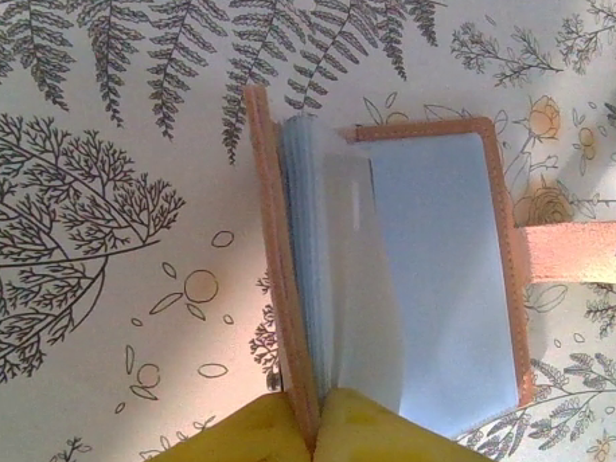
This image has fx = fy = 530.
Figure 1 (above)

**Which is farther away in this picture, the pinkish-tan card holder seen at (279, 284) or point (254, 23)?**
Point (254, 23)

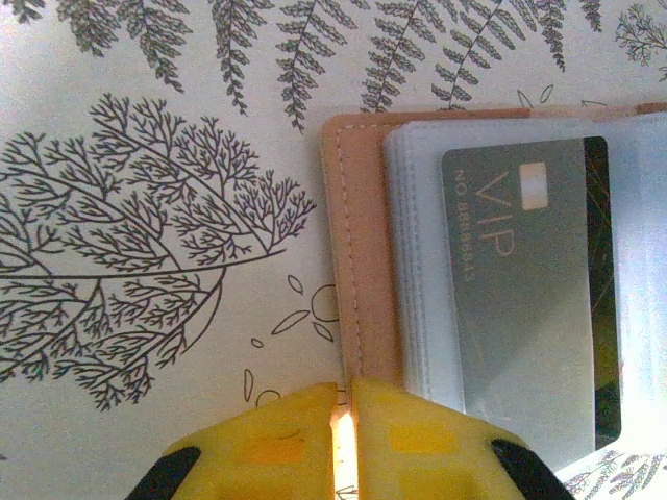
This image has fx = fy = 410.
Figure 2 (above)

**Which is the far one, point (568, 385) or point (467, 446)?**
Point (568, 385)

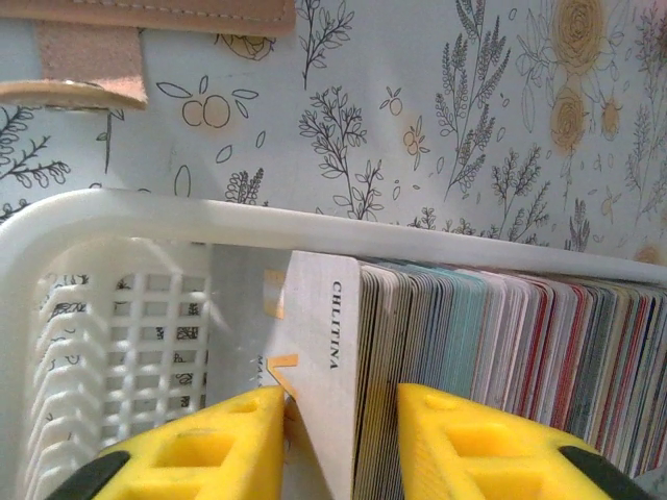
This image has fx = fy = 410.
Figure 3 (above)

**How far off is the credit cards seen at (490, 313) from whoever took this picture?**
10.4 centimeters

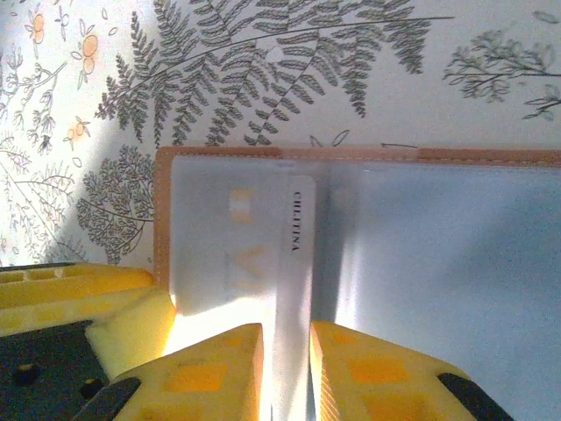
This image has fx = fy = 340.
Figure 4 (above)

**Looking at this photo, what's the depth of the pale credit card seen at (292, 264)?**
10.6 centimeters

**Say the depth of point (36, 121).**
20.6 centimeters

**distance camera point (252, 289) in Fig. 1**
14.5 centimeters

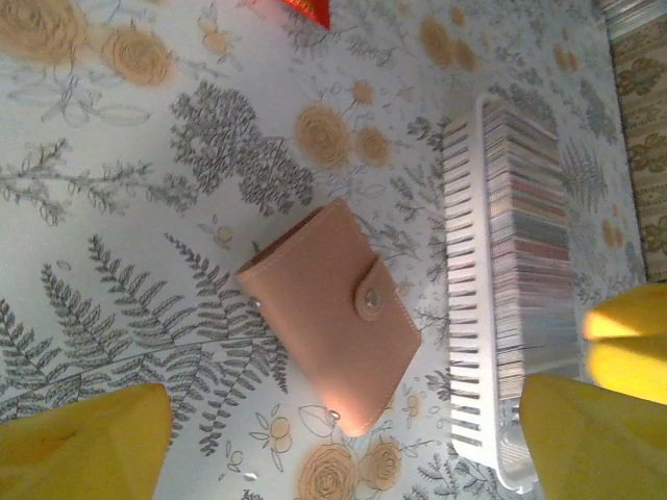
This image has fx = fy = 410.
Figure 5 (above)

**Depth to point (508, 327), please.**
25.3 centimeters

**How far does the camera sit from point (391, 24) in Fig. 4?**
10.2 centimeters

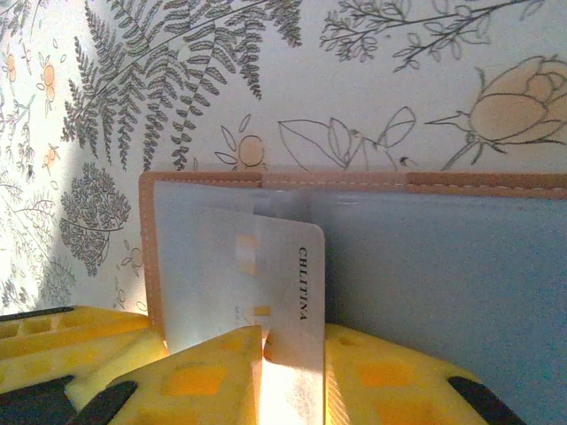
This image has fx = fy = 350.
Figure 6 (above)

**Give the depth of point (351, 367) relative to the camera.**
6.8 centimeters

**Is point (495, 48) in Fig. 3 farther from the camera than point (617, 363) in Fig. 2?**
Yes

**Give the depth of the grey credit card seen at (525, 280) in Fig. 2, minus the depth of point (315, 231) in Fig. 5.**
-10.7 centimeters

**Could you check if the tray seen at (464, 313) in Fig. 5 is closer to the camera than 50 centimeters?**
Yes

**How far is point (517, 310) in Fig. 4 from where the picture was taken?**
8.2 centimeters

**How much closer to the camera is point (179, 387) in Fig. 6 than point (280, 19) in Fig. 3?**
5.0 centimeters

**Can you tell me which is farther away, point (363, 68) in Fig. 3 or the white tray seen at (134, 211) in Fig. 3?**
Point (363, 68) in Fig. 3

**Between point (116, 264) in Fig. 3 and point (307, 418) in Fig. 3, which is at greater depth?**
Point (116, 264) in Fig. 3

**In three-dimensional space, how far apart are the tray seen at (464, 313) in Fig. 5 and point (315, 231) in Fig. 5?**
13.6 centimeters

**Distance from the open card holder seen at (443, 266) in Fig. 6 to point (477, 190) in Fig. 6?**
1.8 centimeters

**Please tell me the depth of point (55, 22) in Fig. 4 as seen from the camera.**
19.3 centimeters

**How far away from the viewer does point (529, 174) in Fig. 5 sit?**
28.8 centimeters

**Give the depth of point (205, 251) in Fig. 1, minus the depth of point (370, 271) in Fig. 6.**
5.3 centimeters

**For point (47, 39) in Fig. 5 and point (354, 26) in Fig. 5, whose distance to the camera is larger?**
Point (354, 26) in Fig. 5

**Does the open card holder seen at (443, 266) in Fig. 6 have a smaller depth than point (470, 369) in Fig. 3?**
Yes

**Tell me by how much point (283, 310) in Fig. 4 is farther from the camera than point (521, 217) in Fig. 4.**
2.7 centimeters

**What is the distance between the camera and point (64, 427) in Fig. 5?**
7.2 centimeters

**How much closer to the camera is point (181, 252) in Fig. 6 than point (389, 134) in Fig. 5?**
16.4 centimeters

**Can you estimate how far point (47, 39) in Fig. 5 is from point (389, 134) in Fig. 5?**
19.8 centimeters

